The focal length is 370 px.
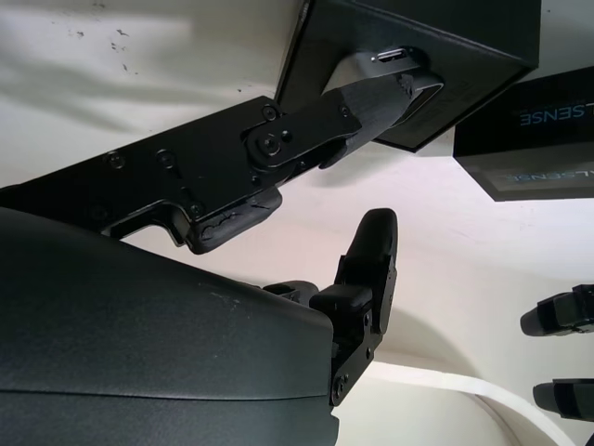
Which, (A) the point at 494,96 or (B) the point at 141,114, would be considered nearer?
(A) the point at 494,96

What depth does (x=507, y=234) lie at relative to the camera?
0.522 meters

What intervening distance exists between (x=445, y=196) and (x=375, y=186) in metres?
0.078

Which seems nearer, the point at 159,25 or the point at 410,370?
the point at 159,25

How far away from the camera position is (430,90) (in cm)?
15.0

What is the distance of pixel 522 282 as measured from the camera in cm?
101.8

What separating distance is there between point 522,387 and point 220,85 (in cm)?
114.4

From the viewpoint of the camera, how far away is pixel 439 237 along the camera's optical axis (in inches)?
24.49

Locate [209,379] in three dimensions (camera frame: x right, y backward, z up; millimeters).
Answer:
(-17, -64, -28)

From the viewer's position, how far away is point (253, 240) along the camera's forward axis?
34.69 inches

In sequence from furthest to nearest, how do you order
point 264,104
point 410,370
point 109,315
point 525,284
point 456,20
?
point 525,284 → point 410,370 → point 456,20 → point 264,104 → point 109,315

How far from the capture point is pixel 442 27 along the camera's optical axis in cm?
12.2

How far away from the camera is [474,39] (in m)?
0.124

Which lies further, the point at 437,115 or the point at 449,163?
the point at 449,163

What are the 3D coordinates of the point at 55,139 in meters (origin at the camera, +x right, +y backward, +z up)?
(-0.290, -0.420, 0.098)

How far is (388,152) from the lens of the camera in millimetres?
319

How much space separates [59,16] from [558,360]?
4.157 feet

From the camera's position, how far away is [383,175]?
14.77 inches

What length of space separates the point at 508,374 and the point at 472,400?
0.135 m

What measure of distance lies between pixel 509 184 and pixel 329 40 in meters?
0.165

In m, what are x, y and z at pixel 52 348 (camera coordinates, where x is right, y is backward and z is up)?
(-0.033, -0.047, -0.016)

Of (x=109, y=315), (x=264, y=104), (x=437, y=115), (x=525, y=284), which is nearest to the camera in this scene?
(x=109, y=315)

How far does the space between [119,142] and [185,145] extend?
376 mm
